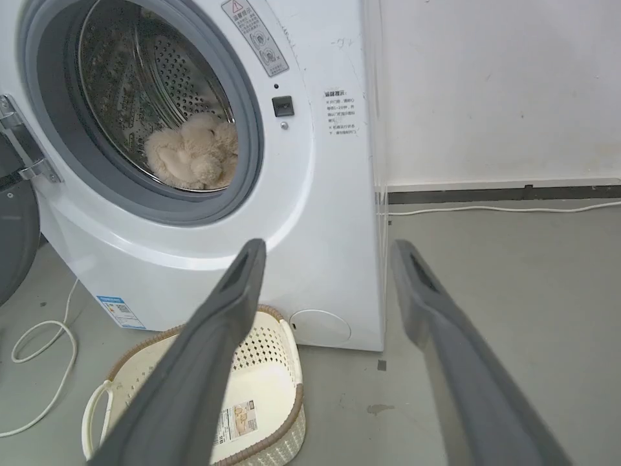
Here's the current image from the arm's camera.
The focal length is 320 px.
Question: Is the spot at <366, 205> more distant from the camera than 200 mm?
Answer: Yep.

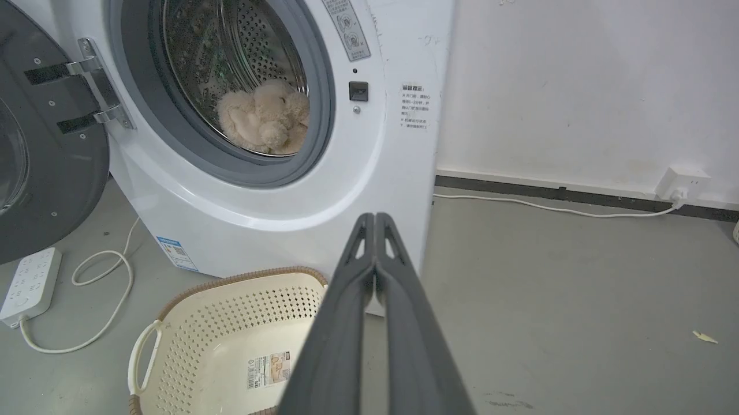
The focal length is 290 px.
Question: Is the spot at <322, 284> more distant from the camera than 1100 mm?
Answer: Nope.

